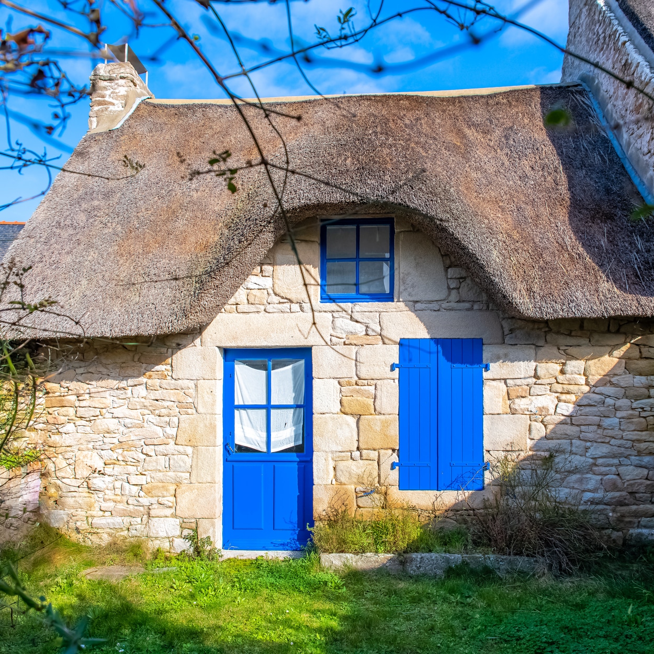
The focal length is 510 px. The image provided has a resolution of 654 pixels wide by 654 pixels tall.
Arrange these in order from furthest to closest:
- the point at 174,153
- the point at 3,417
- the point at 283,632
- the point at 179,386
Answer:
the point at 174,153
the point at 179,386
the point at 3,417
the point at 283,632

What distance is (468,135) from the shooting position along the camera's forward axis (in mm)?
5445

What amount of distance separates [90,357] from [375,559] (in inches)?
129

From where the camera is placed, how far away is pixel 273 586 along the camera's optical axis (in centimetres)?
418

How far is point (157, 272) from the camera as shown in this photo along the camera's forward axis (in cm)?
475

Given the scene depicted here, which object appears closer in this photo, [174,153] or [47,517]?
[47,517]

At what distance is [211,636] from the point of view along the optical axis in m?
3.39

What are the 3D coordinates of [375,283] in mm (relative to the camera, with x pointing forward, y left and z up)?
(5055, -487, 430)

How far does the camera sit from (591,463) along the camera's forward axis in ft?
14.9

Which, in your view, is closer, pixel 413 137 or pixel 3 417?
pixel 3 417

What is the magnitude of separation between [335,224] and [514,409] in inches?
97.6

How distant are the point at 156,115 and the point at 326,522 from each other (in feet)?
17.6

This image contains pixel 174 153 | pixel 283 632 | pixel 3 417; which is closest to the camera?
pixel 283 632

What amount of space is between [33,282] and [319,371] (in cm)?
296

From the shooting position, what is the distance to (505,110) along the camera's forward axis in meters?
5.78

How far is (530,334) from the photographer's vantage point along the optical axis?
467 centimetres

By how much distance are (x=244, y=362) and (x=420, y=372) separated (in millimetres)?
1728

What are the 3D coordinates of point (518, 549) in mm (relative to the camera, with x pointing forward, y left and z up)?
(4215, -1587, -1848)

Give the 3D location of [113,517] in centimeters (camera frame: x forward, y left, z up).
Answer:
(486, 204, -182)

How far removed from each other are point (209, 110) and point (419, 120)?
273 centimetres

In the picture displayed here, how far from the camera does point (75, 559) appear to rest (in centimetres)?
457

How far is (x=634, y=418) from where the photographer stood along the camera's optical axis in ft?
14.8
